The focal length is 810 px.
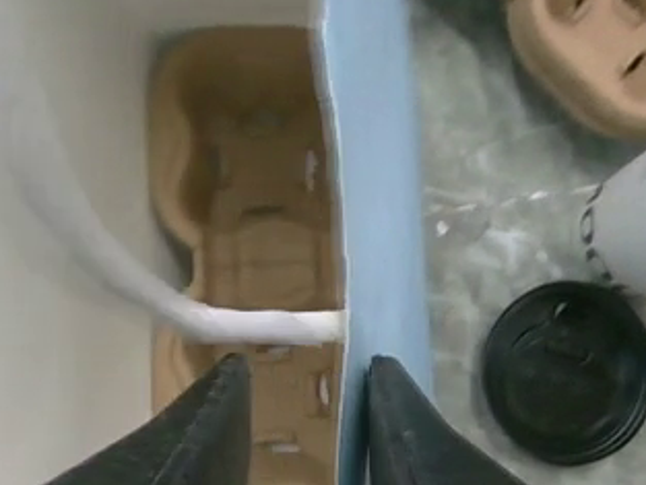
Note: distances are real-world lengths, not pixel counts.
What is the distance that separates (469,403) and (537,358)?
0.137 feet

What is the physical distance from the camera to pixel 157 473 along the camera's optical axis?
9.2 cm

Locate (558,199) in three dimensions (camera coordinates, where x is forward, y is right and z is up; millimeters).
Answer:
(433, 126, 23)

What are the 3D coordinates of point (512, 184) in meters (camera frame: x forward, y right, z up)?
(0.431, 0.101, 0.030)

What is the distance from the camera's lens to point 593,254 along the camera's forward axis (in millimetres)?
406

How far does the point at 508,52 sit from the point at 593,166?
77 millimetres

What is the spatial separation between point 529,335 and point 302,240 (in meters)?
0.125

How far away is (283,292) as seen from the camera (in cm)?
39.3

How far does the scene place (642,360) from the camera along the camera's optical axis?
40.8 centimetres

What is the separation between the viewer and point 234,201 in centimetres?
39.9

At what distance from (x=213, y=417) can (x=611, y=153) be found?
14.90 inches

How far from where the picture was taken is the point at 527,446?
1.310 ft

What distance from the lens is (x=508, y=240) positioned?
42.6cm

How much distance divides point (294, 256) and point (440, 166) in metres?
0.094

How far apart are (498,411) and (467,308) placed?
55 millimetres

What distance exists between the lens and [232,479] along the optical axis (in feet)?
0.417

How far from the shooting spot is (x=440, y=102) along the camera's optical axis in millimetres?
433

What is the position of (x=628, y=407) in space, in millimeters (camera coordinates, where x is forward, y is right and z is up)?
(406, 155, -84)
